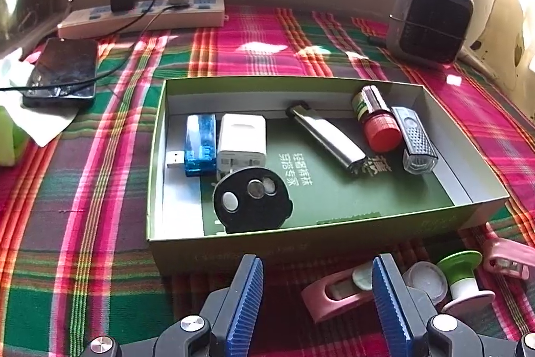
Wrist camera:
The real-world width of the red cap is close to 0.026 m.
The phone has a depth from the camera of 0.241 m.
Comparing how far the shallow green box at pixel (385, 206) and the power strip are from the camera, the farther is the power strip.
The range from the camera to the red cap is 0.239 m.
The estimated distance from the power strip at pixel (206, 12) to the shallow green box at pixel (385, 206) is 0.349 m.
